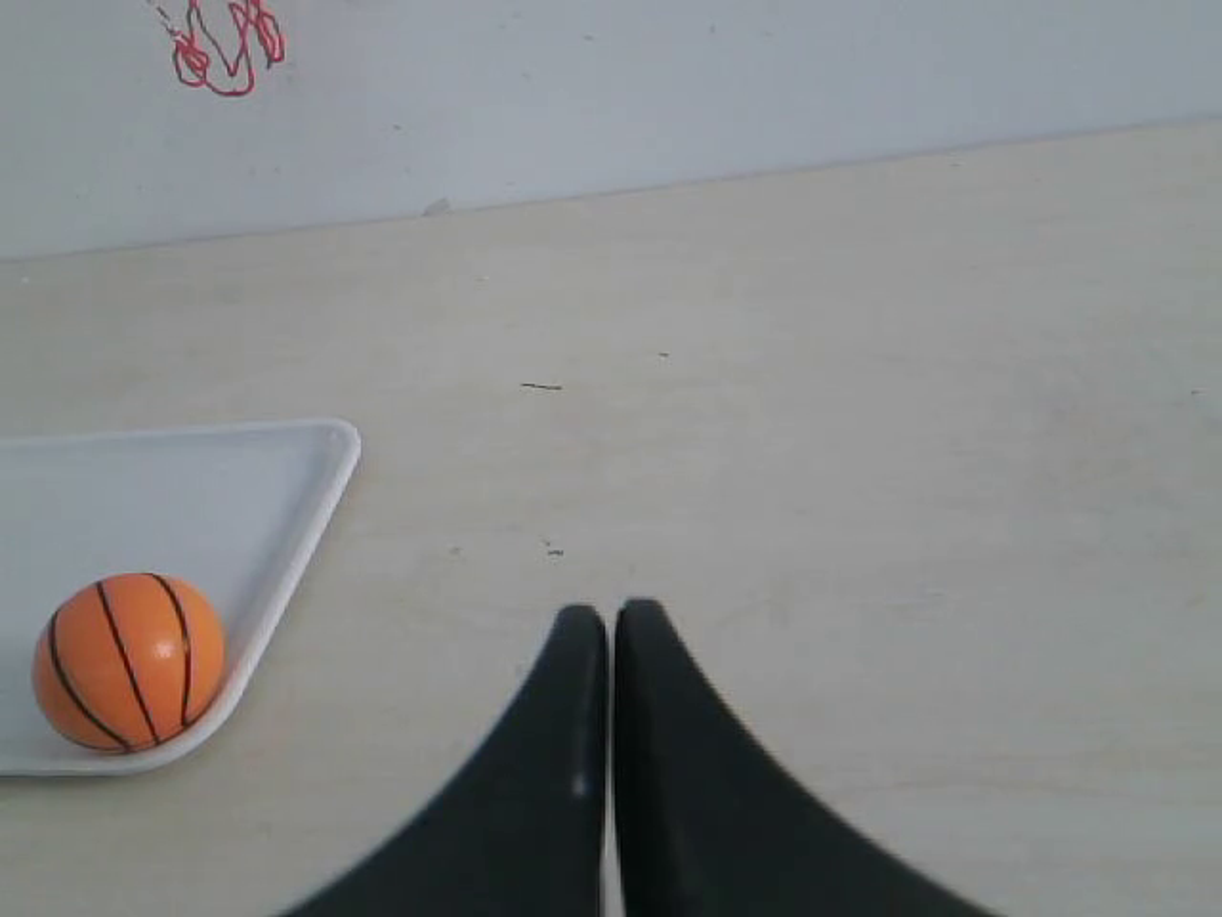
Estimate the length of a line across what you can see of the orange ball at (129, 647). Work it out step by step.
Physical size ≈ 6.0 cm
Edges: (129, 574), (129, 753)
Size in the image = 753 - 574 = 179 px
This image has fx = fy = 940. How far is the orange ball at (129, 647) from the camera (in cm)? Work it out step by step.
Depth = focal length * physical size / size in the image = 940 * 6.0 / 179 = 31.5 cm
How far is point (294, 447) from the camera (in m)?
0.470
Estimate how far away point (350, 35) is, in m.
0.626
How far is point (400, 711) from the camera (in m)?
0.331
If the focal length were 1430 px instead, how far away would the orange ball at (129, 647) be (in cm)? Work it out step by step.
Depth = focal length * physical size / size in the image = 1430 * 6.0 / 179 = 47.9 cm
